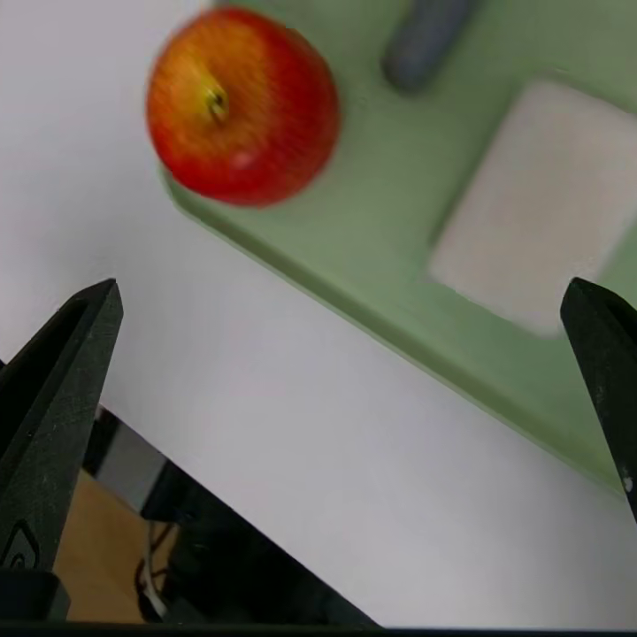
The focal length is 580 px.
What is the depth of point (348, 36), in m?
0.260
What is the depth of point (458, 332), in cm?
26.4
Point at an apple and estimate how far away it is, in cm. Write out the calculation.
Pixel: (244, 118)
Edges: (153, 70), (331, 150)
Size in the image = sqrt((331 - 153)^2 + (150 - 70)^2) = 195 px
Real size ≈ 7.7 cm
Depth = focal length * real size / size in the image = 580 * 7.7 / 195 = 22.9 cm
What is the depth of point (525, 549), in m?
0.271
